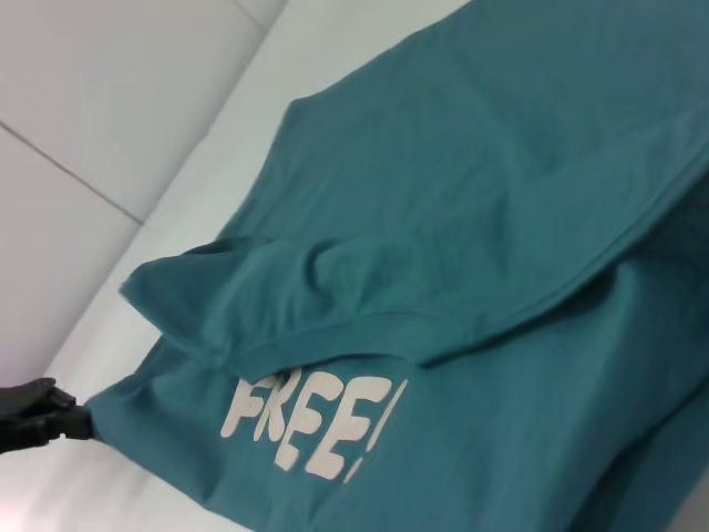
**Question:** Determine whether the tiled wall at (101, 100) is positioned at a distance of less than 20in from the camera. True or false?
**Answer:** False.

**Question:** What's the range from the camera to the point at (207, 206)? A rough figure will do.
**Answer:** 30in.

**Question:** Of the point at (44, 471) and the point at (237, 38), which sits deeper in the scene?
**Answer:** The point at (237, 38).

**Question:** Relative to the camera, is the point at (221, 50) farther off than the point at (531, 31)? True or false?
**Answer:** True.

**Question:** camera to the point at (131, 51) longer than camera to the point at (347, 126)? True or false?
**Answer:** True.

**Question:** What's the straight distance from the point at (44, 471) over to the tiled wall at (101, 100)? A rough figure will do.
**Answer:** 21in.

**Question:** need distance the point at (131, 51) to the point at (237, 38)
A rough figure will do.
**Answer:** 7in.

